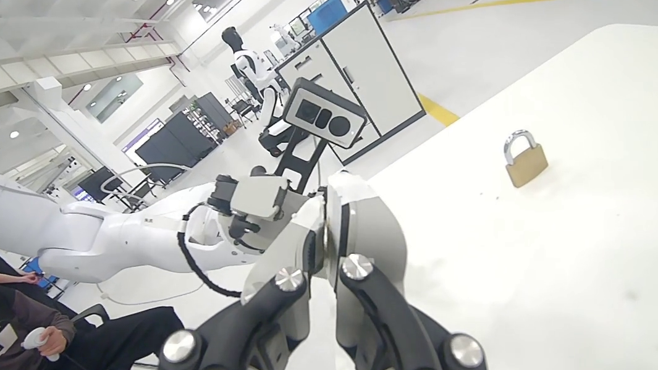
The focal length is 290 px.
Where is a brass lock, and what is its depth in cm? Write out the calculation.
Location: (522, 168)
Edge pixels: (506, 163), (542, 148)
Span in pixels = sqrt((542 - 506)^2 + (163 - 148)^2) = 39 px
Real span ≈ 4.3 cm
Depth = focal length * real span / span in pixels = 290 * 4.3 / 39 = 32.0 cm
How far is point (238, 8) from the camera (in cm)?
585.2
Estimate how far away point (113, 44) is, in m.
5.76
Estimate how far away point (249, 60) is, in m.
3.51
